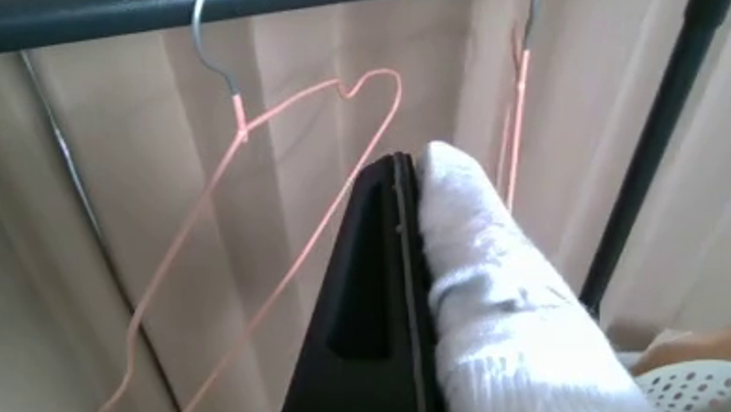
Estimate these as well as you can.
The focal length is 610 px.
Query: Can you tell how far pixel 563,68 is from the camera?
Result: 75.2 cm.
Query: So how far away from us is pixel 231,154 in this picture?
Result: 67.3 cm.
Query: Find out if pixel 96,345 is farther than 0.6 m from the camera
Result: Yes.
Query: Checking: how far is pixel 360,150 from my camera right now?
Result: 74.2 cm.
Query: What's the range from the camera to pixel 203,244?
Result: 77.6 cm.
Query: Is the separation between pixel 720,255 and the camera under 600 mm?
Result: No.
